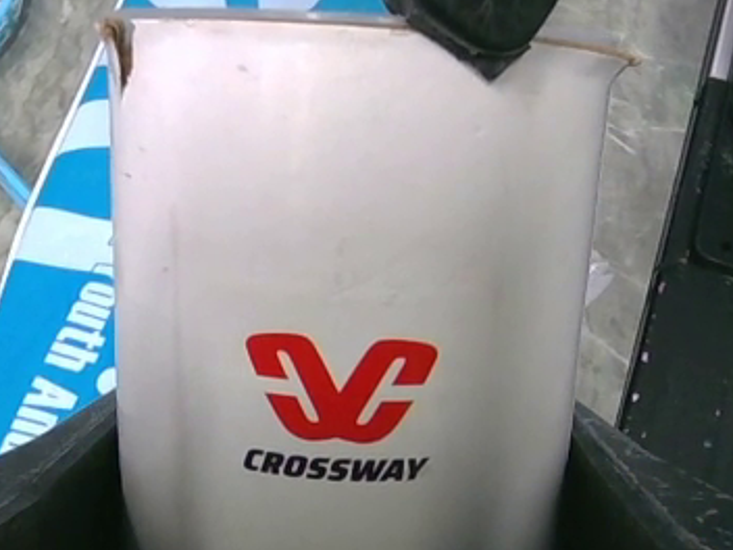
Operator: What's the camera depth reading for the point at (525, 361)?
Robot: 93 mm
Operator: What's the camera depth reading for the point at (731, 532)?
Robot: 82 mm
Operator: What's the camera depth reading for the point at (38, 251)?
Robot: 347 mm
Operator: What's the camera depth reading for the point at (371, 313)?
Robot: 85 mm
Operator: What's the camera depth reading for the point at (13, 482)?
Robot: 96 mm
Operator: What's the camera depth reading for the point at (28, 546)?
Robot: 91 mm
